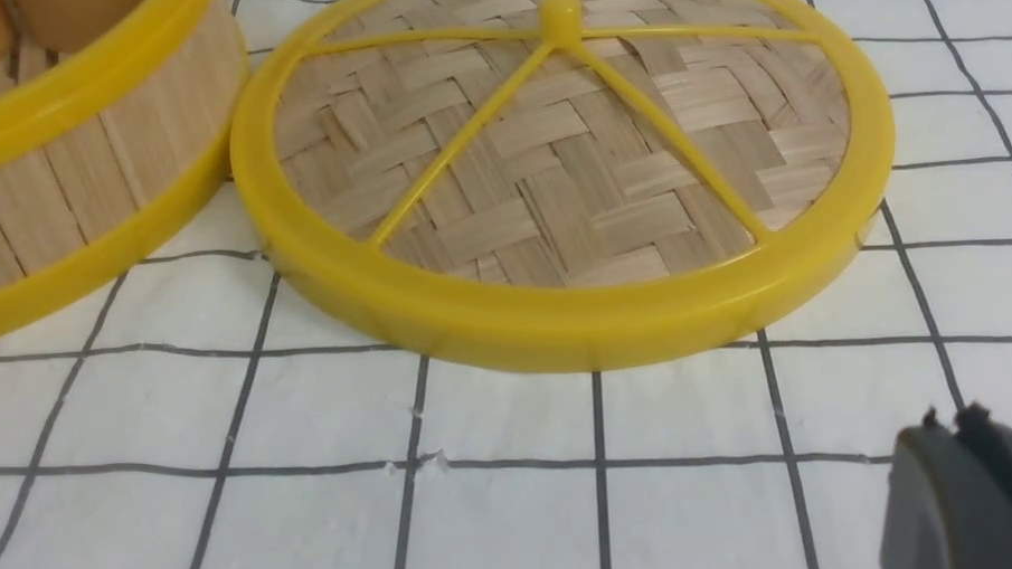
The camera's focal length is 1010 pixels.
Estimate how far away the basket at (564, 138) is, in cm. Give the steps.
Actual size ≈ 21.2 cm
Edge pixels: (234, 159), (891, 159)
Size in pixels = 891 - 234 = 657 px
Distance = focal length × actual size / size in pixels = 1010 × 21.2 / 657 = 32.6 cm
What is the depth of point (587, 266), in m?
0.288
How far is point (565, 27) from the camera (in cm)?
35.0
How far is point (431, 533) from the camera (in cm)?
25.1
